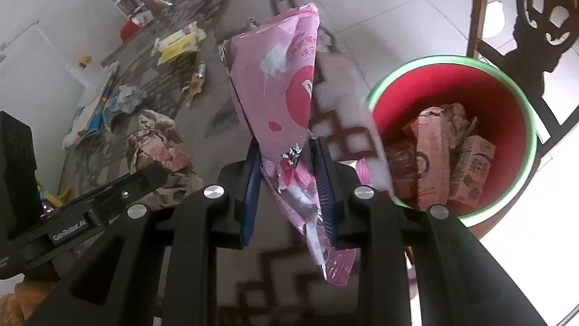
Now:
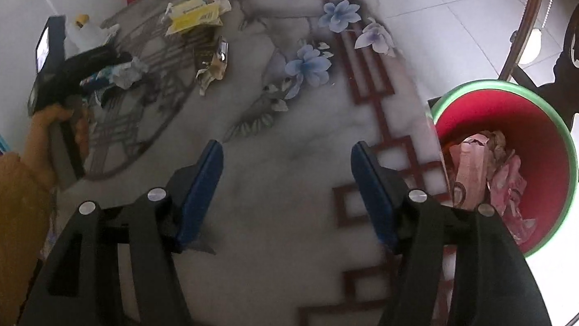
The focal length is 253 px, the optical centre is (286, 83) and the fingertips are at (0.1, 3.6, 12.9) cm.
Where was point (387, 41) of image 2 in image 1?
[323, 41]
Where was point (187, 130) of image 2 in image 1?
[178, 136]
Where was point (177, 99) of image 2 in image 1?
[170, 113]
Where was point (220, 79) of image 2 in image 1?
[200, 92]
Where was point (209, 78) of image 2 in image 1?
[192, 93]
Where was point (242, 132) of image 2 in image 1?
[217, 128]
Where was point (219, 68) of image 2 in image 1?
[198, 83]
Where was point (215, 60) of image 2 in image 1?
[194, 78]
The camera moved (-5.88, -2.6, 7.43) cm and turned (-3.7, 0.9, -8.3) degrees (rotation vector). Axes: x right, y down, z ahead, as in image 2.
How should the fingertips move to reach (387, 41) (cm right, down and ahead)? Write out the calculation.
Same point in image 1: (323, 41)
Lens distortion: too large to triangulate
Estimated depth ≈ 26.7 cm
Right of the camera ≈ 11.3 cm
Down from the camera ≈ -4.7 cm
From the fingertips = (right, down, depth) − fingertips = (11.3, -4.7, 26.7) − (0.1, 3.6, 12.9) = (11.2, -8.3, 13.8) cm
Is that point where the fingertips would close? no
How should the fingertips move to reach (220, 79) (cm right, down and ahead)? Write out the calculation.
Same point in image 1: (200, 92)
Lens distortion: too large to triangulate
Estimated depth ≈ 32.0 cm
Right of the camera ≈ -8.6 cm
Down from the camera ≈ -0.5 cm
From the fingertips = (right, down, depth) − fingertips = (-8.6, -0.5, 32.0) − (0.1, 3.6, 12.9) = (-8.7, -4.1, 19.1) cm
Is that point where the fingertips would close? no
